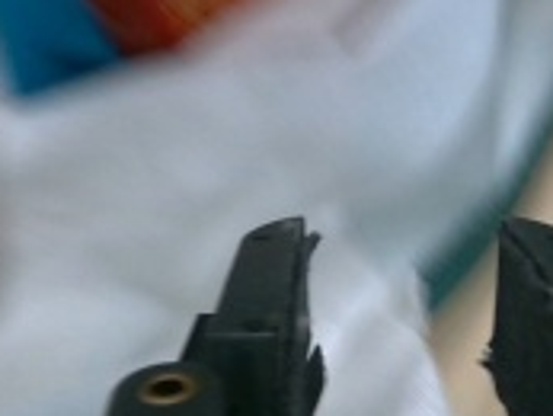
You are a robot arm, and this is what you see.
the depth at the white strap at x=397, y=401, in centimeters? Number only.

16.6

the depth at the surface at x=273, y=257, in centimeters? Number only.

9.0

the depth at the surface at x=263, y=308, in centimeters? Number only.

7.7

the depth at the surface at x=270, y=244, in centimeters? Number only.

9.4

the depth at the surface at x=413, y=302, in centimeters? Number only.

18.1

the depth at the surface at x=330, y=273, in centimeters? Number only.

17.7

